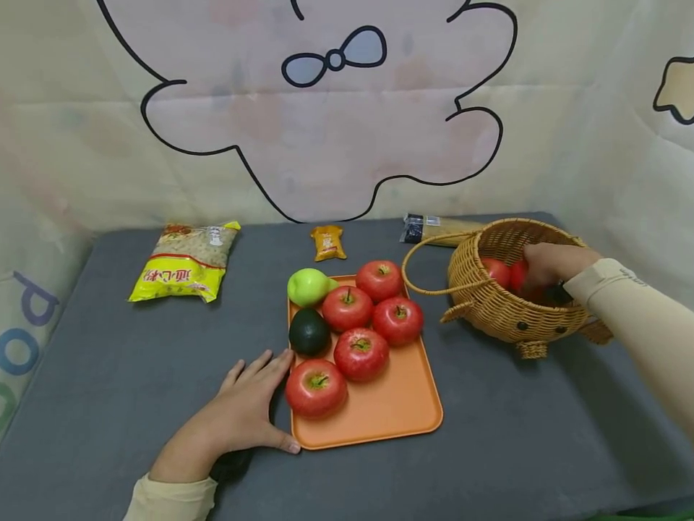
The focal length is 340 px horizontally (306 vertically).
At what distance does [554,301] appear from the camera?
501mm

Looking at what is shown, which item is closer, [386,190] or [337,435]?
[337,435]

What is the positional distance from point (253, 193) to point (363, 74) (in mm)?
318

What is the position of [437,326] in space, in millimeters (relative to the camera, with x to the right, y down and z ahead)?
(163, 132, 598)

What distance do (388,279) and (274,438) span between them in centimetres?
30.4

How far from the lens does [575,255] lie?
0.439 meters

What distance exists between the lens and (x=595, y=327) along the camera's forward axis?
1.656 ft

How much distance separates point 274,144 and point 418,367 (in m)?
0.499

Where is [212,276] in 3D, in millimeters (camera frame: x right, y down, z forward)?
(-238, 31, 609)

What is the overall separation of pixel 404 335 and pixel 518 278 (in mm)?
243

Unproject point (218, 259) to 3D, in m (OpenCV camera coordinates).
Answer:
(-0.241, -0.003, 0.644)

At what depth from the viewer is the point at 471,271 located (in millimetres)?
516

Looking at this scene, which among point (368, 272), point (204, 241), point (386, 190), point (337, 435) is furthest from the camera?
point (386, 190)

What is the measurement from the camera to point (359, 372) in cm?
47.6

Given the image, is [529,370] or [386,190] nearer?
[529,370]

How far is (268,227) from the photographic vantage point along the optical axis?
2.400 ft

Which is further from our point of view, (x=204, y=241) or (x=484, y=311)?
(x=204, y=241)

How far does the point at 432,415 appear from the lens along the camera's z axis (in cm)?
47.9

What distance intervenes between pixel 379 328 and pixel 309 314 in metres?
0.117

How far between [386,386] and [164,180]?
565 millimetres

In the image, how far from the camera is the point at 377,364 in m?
0.479

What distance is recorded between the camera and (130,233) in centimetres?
74.4

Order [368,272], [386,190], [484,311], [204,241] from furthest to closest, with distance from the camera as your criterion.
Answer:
[386,190]
[204,241]
[368,272]
[484,311]
